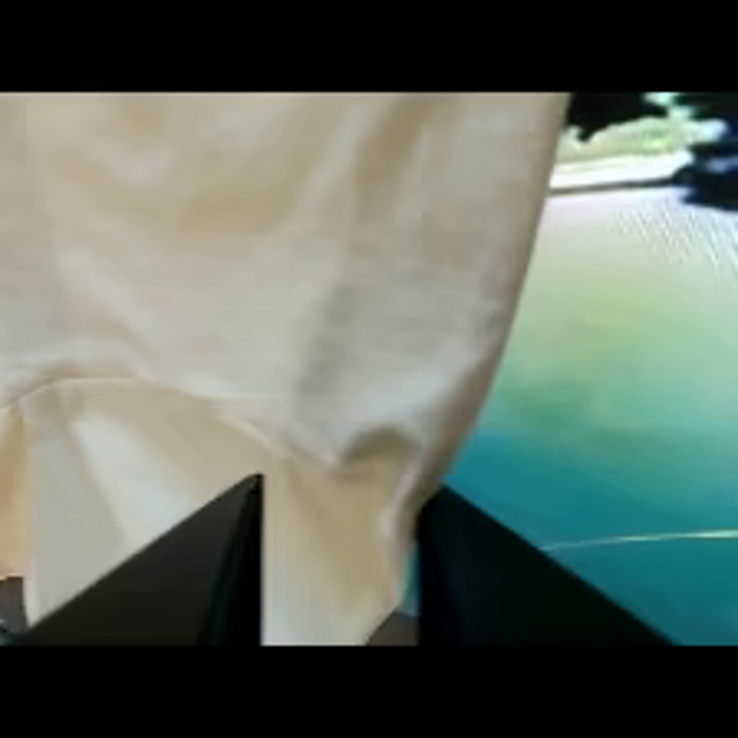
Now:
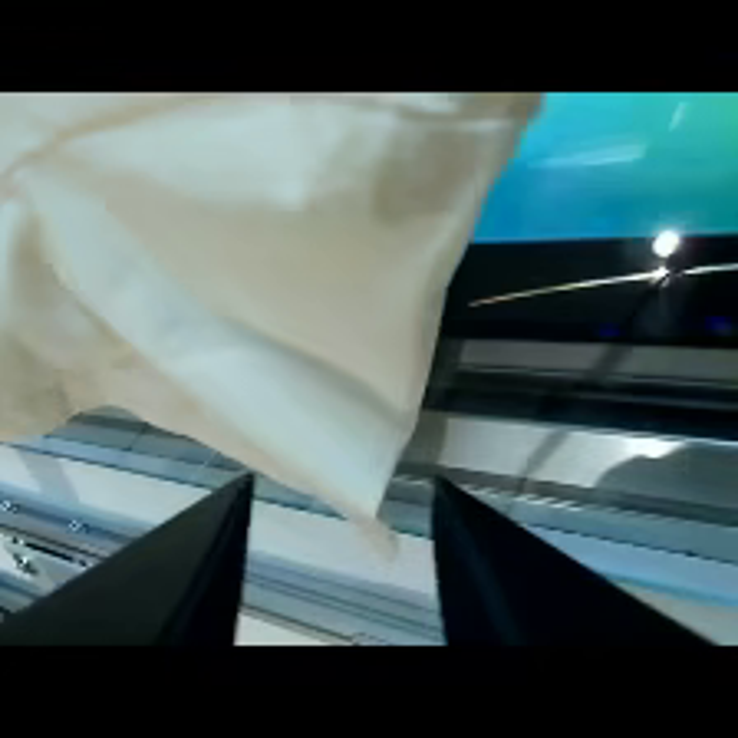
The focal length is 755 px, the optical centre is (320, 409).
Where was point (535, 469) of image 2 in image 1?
out of view
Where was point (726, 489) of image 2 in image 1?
out of view
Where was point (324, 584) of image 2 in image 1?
out of view
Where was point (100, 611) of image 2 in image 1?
on the gripper
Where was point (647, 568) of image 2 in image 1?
out of view
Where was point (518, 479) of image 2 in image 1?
out of view
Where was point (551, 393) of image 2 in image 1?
out of view
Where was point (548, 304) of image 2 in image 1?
out of view
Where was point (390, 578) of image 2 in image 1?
out of view
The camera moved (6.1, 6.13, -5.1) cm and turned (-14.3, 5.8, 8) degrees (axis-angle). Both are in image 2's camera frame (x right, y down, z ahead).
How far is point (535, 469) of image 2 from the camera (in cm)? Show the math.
In image 1: out of view, so can't triangulate
Depth ~ 25.2 cm
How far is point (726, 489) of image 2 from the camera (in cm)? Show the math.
In image 1: out of view, so can't triangulate
Depth ~ 22.0 cm
